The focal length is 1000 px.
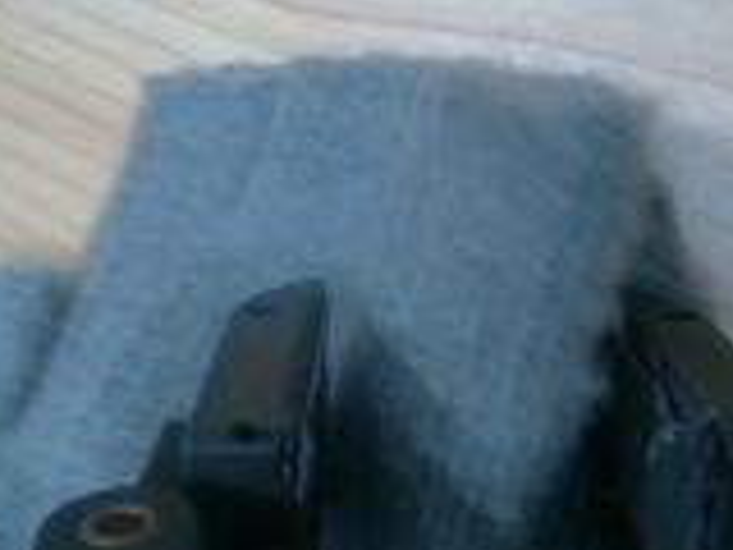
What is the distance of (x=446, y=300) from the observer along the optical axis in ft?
0.299

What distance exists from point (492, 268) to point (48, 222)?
0.093 metres

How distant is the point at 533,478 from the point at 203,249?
0.056 metres

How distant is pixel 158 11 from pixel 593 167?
9.8 centimetres

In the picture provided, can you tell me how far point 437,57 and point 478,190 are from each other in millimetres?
52

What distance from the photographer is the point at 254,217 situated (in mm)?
120

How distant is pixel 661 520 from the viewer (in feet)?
0.258

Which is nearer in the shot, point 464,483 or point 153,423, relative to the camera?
point 464,483

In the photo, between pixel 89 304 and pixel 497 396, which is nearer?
pixel 497 396

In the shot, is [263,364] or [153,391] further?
[153,391]

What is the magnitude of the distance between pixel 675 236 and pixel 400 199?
0.038 metres

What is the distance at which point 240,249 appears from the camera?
0.119 metres

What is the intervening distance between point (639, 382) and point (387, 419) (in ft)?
0.073

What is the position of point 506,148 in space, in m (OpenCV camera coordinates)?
(0.013, -0.012, 0.095)

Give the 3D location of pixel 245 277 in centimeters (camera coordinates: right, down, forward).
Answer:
(-1.4, 0.0, 11.6)

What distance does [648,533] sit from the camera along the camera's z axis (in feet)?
0.267

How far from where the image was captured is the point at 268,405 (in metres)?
0.076

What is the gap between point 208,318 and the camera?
117 mm

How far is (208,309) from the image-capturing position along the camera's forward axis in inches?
4.63

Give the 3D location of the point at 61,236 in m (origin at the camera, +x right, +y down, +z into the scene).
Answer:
(-0.048, -0.006, 0.157)

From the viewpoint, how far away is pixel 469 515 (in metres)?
0.084
